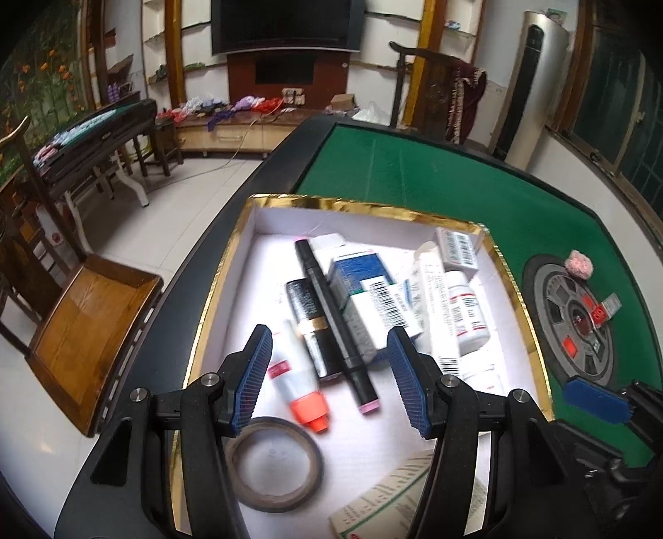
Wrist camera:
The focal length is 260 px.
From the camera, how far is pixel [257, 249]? 216 mm
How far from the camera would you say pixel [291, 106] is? 1858 mm
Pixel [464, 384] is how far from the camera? 72 mm
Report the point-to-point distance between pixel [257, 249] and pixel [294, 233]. 36 mm
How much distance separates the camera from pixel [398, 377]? 98 mm
